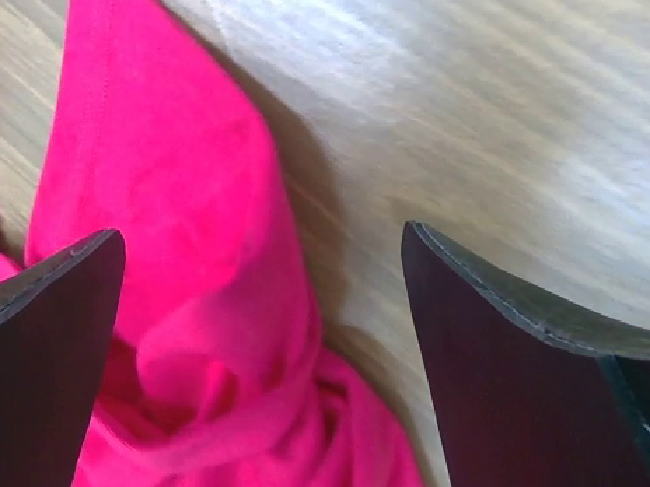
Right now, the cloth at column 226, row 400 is 3.2 inches from the gripper tips.
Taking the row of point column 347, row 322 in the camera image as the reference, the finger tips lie above it.
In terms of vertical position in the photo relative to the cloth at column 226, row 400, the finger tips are further up.
